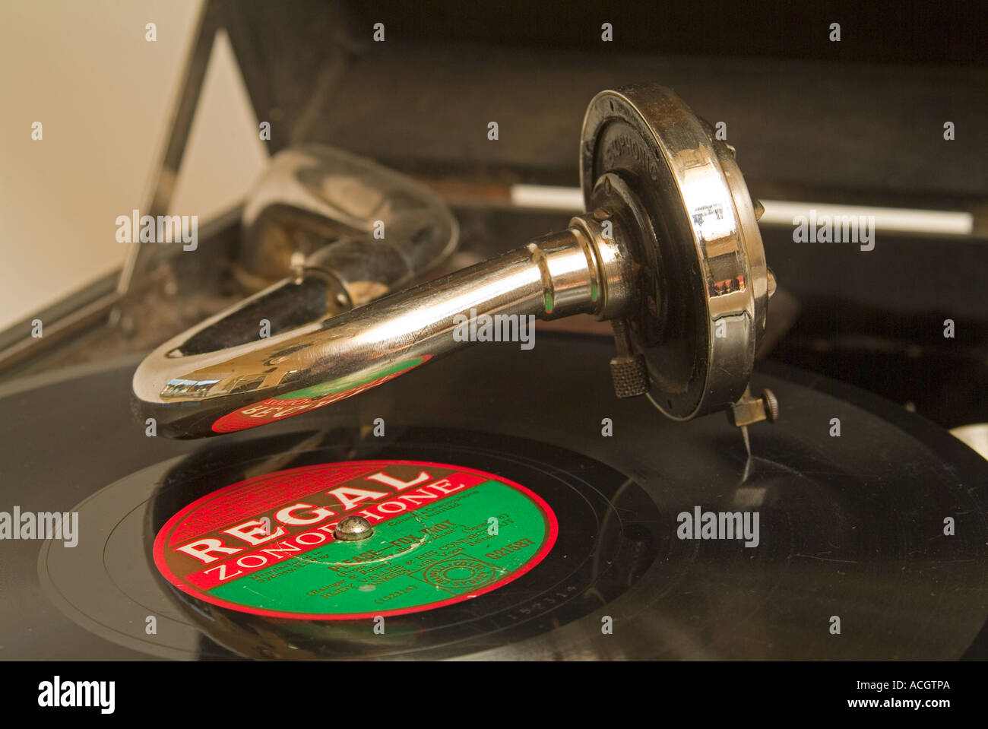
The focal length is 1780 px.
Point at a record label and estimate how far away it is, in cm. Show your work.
Pixel: (374, 570)
Edges: (154, 553), (557, 525)
Size in the image = sqrt((557 - 154)^2 + (553 - 525)^2) = 404 px
True size ≈ 7.8 cm
Distance = focal length * true size / size in the image = 1780 * 7.8 / 404 = 34.4 cm
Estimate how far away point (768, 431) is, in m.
0.382
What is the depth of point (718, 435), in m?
0.382
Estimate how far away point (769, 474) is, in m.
0.362
